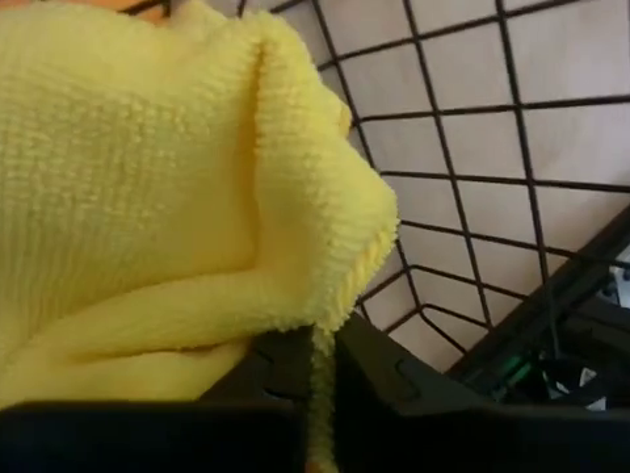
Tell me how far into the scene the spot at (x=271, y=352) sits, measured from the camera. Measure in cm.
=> Somewhere near 7.3 cm.
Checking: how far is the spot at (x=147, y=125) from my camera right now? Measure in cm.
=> 9.4 cm or so.
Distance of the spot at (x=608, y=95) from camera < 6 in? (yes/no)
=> No
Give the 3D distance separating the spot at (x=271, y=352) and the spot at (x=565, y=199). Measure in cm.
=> Around 24.6 cm, point to point.
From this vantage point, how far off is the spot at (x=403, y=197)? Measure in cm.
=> It's about 20.4 cm away.
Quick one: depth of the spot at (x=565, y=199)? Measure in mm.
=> About 261 mm from the camera.
